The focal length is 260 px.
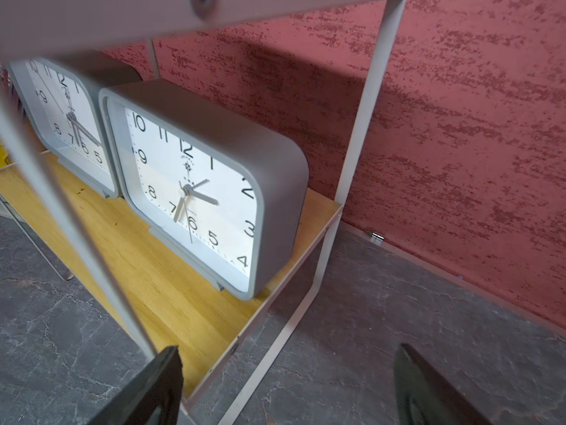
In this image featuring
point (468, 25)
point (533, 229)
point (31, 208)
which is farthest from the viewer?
point (533, 229)

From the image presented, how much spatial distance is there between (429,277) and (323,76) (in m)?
0.336

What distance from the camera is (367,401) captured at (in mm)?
293

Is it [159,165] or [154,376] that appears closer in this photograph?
[154,376]

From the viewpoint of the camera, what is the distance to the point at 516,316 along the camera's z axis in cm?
38.1

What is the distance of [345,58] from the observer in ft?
1.171

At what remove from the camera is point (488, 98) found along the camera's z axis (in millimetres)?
302

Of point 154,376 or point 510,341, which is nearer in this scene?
point 154,376

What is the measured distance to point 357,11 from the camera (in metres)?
0.320

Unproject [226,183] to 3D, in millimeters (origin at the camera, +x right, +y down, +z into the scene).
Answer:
(-34, -16, 155)

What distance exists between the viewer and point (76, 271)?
0.631 feet

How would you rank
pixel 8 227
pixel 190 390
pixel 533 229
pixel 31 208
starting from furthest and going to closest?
pixel 8 227 > pixel 533 229 > pixel 31 208 > pixel 190 390

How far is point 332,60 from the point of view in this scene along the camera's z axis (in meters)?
0.367

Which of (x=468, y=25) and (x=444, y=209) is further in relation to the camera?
(x=444, y=209)

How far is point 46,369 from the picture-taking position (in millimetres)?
285

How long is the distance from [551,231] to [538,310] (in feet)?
0.482

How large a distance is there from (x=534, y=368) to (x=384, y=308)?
0.192 m

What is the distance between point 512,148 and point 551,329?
0.282 meters

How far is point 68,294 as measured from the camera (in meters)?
0.345

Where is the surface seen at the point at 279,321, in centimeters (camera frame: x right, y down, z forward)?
(-0.5, 13.5, 34.7)

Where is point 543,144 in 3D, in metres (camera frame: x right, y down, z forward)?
(0.302, -0.073, 0.300)

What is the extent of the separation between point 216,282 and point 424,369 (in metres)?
0.143

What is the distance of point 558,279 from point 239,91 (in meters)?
0.570
